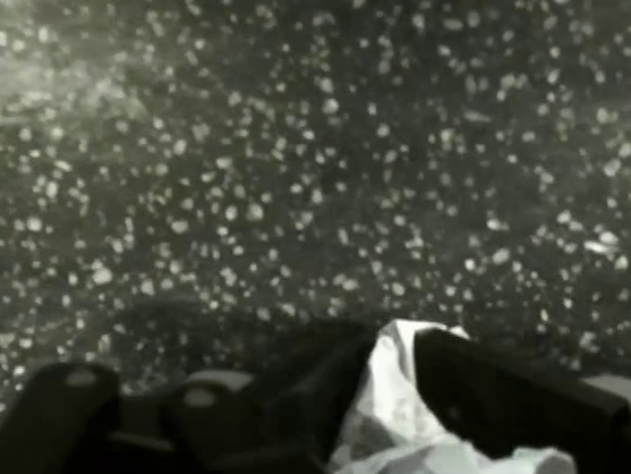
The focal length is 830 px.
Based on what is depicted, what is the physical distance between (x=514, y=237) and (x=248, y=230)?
0.05 m

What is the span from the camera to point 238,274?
0.15 meters

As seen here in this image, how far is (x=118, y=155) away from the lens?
0.470 feet

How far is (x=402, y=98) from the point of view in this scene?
0.14 metres

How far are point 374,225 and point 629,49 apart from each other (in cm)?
4.9

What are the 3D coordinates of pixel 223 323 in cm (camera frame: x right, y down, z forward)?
(-1.8, 1.6, 15.6)

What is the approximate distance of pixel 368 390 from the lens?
14.7 cm

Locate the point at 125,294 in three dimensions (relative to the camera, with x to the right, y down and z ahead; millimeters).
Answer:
(-36, 11, 154)

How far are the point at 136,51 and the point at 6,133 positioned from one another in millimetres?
28

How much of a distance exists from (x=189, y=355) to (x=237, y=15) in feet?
0.21

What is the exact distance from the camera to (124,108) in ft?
0.46

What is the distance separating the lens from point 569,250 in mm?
149

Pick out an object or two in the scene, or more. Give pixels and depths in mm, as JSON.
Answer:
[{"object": "worktop", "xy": [178, 157], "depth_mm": 143}]

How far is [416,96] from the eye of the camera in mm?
139

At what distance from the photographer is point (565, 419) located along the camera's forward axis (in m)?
0.13
